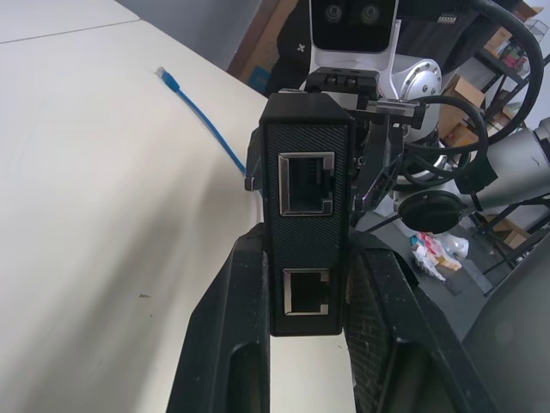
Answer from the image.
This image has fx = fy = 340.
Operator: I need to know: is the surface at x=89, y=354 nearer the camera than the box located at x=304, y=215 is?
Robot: No.
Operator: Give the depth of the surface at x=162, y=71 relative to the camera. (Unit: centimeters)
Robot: 44.9 centimeters.
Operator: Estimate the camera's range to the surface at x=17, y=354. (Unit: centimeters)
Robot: 15.0 centimeters.
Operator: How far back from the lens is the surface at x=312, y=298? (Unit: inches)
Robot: 3.4 inches.
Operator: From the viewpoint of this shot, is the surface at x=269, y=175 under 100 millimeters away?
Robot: Yes.
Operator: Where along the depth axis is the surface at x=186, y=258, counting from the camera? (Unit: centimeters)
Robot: 24.7 centimeters.
